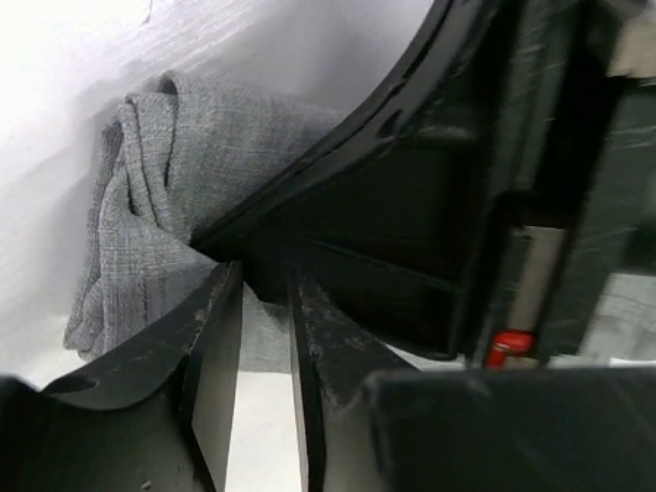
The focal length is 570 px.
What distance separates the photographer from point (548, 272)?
0.127 m

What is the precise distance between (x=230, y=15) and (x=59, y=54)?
0.051 m

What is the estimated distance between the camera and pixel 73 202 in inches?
6.29

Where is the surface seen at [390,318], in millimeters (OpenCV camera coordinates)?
(17, 20, 160)

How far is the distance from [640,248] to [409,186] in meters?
0.051

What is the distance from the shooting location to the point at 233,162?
0.165 metres

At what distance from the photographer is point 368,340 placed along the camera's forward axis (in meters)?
0.093

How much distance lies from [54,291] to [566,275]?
13.7 cm

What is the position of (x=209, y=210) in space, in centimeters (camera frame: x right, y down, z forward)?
(-3.6, -1.1, 17.0)

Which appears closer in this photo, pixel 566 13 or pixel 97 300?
pixel 566 13

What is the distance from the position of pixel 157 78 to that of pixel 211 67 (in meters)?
0.017

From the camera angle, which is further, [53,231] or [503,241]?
[53,231]

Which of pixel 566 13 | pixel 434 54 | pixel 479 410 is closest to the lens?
pixel 479 410

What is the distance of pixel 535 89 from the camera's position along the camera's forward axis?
112 millimetres

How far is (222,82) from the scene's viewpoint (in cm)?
16.5

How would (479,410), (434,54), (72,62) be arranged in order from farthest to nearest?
(72,62) → (434,54) → (479,410)

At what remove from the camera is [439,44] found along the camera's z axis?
0.406ft

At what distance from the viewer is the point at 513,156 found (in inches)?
4.74

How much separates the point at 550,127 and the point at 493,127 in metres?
0.013

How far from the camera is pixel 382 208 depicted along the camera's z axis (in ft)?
0.471

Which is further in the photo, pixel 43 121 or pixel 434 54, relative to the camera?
pixel 43 121

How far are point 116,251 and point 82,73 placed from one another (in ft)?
0.167

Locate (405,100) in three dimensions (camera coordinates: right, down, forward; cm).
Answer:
(1.7, -3.3, 12.9)
